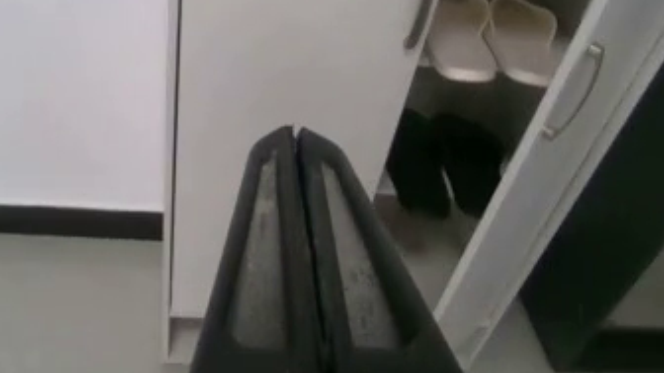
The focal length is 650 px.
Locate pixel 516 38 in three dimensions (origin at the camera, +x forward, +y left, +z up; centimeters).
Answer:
(57.5, -15.4, 12.7)

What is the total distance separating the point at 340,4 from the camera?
0.435 m

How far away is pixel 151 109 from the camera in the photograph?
28.00 inches

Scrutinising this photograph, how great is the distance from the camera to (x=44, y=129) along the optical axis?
0.703 m

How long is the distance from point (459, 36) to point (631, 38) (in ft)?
0.468

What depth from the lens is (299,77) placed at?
469mm

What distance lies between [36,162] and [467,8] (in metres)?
0.511

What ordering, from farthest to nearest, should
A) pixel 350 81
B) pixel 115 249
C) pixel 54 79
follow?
pixel 115 249, pixel 54 79, pixel 350 81

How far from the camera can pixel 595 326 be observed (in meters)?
0.761

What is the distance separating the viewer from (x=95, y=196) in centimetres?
78.5

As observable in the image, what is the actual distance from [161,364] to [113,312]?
0.295 feet

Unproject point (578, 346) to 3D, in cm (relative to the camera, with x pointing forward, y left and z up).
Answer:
(78.9, -27.8, -18.4)

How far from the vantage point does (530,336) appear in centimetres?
86.6

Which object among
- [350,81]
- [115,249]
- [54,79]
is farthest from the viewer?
[115,249]

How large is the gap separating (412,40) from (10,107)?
1.532 ft

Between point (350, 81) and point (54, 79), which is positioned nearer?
point (350, 81)

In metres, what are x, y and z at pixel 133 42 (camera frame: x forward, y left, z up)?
(0.646, 0.206, 0.150)

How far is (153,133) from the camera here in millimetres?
732

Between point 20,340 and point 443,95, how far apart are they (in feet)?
1.840

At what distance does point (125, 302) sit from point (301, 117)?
0.409m

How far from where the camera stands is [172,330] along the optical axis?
70.9cm

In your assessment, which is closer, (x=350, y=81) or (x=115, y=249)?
(x=350, y=81)
